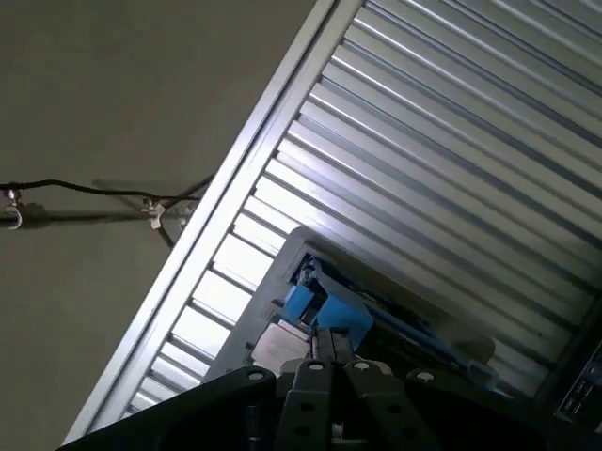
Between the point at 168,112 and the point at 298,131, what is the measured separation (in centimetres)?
89.9

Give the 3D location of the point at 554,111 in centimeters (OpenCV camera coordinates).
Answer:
(23.1, -10.9, 33.5)

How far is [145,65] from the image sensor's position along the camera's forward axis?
1.11m

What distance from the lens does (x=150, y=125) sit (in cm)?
110.9

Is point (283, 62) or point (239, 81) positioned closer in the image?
point (283, 62)

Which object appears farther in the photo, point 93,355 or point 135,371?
point 93,355

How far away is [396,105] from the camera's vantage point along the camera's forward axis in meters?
0.34

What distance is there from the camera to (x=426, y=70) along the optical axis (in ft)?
1.11

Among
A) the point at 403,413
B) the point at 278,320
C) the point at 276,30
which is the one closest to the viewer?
the point at 403,413

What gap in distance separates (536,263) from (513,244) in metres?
0.03

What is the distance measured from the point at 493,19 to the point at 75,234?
4.021 feet

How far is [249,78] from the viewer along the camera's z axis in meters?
1.10

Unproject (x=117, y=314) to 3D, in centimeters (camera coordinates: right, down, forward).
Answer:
(-57.8, 26.4, 116.7)

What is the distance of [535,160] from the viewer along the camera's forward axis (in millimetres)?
336

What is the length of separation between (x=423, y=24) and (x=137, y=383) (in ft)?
1.40

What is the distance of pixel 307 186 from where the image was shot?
34.2 centimetres

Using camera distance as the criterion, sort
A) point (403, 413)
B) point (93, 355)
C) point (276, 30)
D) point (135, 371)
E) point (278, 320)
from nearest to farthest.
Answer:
1. point (403, 413)
2. point (278, 320)
3. point (135, 371)
4. point (276, 30)
5. point (93, 355)

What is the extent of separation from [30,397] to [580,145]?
157.0 centimetres

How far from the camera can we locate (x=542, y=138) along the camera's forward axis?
33.6 centimetres

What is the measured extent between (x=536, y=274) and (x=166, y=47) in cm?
114.8

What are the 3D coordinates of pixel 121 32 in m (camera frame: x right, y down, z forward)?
(-0.536, -0.596, 1.106)

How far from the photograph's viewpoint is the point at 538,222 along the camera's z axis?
338 millimetres

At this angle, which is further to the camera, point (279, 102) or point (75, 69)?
point (75, 69)
